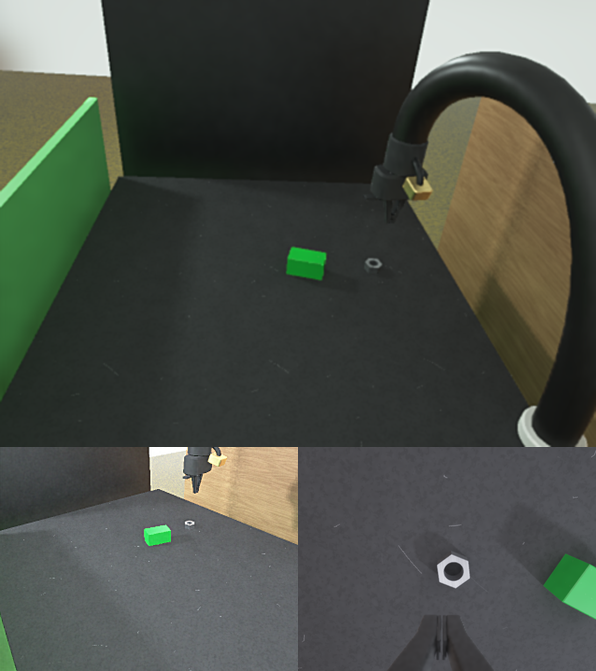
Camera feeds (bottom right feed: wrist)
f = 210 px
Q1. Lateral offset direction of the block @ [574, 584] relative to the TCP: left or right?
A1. right

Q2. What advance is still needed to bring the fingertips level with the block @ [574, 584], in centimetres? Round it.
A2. about 9 centimetres

